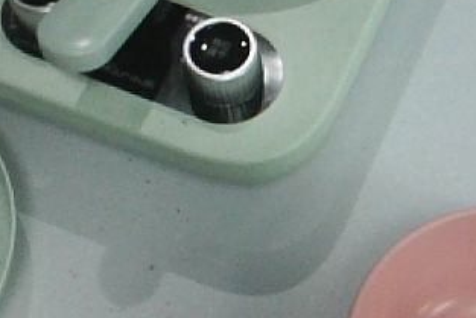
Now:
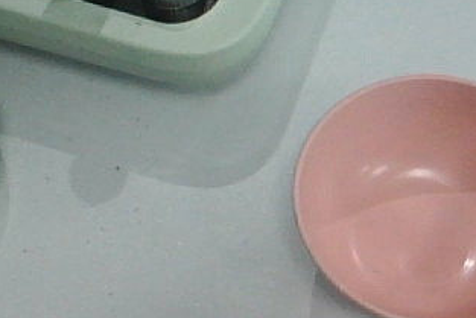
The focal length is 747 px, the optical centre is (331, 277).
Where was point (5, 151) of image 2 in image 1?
[29, 236]
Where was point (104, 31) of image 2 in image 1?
[144, 128]
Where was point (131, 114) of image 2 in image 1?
[171, 203]
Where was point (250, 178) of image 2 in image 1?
[297, 289]
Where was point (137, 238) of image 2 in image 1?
out of view
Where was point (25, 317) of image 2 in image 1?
out of view
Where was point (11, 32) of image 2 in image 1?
[42, 113]
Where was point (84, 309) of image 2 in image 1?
out of view
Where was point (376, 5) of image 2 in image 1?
[454, 86]
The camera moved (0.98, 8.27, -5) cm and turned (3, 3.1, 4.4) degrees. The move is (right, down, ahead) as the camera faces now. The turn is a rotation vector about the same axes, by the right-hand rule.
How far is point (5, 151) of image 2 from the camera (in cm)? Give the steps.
Match in image 1: (29, 236)
Lens distortion: small
Without the rotation = (29, 236) rotated by (-3, -3.1, -4.4) degrees = (-20, 300)
Shift in y = 300 - 151 = 149 px
Pixels from centre = 300 - 277 = 23 px
Depth = (focal length × move down - pixels from centre × move ahead) / shift = (747 × 8.27 - 23 × (-5)) / 149 = (6177.69 - (-115)) / 149 = 6292.69 / 149 = 42.2 cm
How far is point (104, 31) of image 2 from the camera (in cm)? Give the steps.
Match in image 1: (144, 128)
Lens distortion: small
Without the rotation = (144, 128) rotated by (-3, -3.1, -4.4) degrees = (93, 183)
Shift in y = 183 - 31 = 152 px
Pixels from centre = 183 - 277 = -94 px
Depth = (focal length × move down - pixels from centre × move ahead) / shift = (747 × 8.27 - (-94) × (-5)) / 152 = (6177.69 - 470) / 152 = 5707.69 / 152 = 37.6 cm
